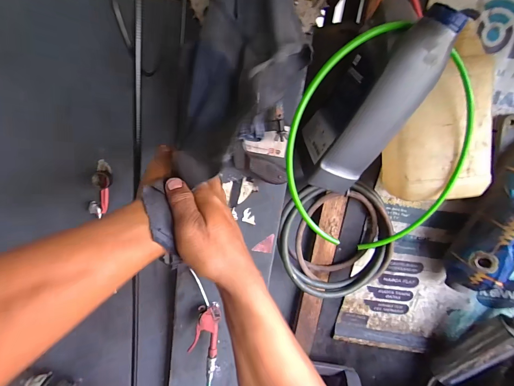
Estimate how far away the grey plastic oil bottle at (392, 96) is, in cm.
46.3
